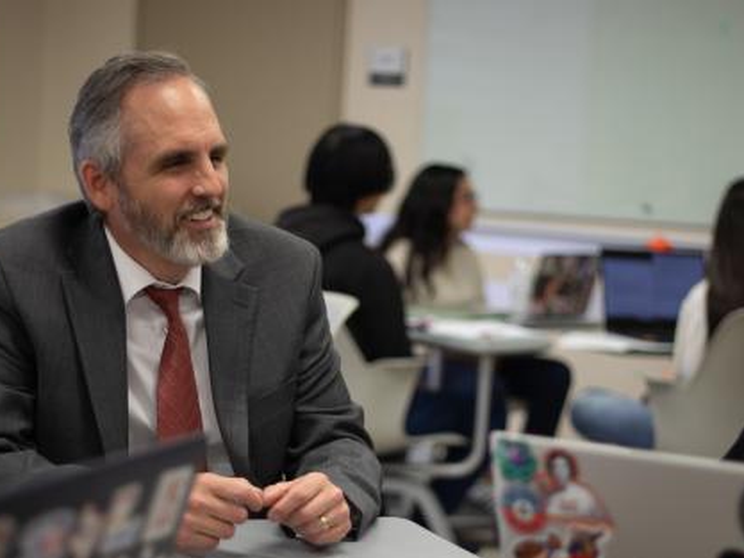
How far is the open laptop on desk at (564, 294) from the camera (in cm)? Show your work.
Edges: (517, 315), (601, 315)
Physical size ≈ 30.7 cm
Apparent size = 601 - 517 = 84 px
Focal length ≈ 1630 px
Distance = focal length · physical size / apparent size = 1630 · 30.7 / 84 = 595.7 cm
